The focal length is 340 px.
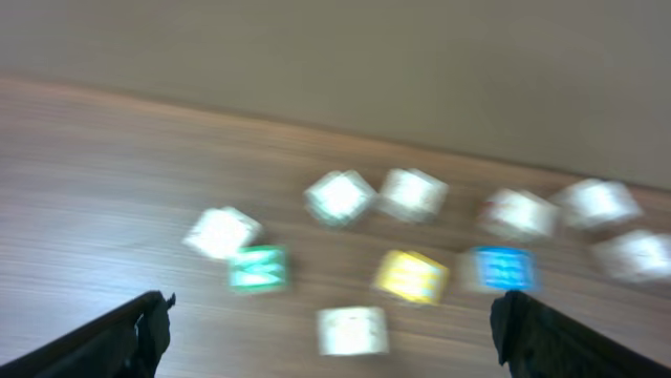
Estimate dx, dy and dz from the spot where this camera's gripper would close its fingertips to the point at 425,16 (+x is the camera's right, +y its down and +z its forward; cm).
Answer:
(5.7, -14.2, 11.6)

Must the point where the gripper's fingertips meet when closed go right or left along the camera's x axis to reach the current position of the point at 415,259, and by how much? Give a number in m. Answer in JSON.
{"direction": "right", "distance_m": 0.062}

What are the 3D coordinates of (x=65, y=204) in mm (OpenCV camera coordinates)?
(-230, 12, 287)

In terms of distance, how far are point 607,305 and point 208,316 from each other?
335mm

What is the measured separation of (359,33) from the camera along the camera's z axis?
0.230m

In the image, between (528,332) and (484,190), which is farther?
(484,190)

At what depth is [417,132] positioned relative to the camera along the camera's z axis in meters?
0.325

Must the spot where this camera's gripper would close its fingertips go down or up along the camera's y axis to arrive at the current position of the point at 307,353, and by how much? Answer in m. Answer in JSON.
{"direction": "down", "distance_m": 0.089}

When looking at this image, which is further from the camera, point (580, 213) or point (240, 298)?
point (580, 213)

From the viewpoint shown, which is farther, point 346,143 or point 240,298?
point 346,143

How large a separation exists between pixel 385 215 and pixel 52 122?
32.4 cm

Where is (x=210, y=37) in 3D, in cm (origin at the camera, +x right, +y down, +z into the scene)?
(-9.3, -11.3, 25.1)

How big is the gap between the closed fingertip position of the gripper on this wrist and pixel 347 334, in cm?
15.7

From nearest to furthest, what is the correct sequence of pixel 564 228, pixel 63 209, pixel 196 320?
pixel 196 320 → pixel 63 209 → pixel 564 228

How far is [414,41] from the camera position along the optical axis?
0.753 ft

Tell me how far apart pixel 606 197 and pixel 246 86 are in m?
0.335

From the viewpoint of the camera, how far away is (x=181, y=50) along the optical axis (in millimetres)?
267

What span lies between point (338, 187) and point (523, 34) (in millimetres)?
166

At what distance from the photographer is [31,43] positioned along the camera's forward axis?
0.282 m

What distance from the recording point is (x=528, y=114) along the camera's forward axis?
27.8 centimetres

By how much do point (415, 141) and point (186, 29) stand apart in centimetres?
22.1

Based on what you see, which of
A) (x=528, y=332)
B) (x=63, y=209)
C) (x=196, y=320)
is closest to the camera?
(x=528, y=332)

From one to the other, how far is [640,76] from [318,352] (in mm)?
298

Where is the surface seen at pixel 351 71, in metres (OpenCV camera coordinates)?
(0.012, -0.091, 0.263)

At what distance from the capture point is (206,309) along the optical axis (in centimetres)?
26.2

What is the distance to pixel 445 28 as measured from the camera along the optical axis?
0.217 meters

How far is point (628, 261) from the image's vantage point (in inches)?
11.24
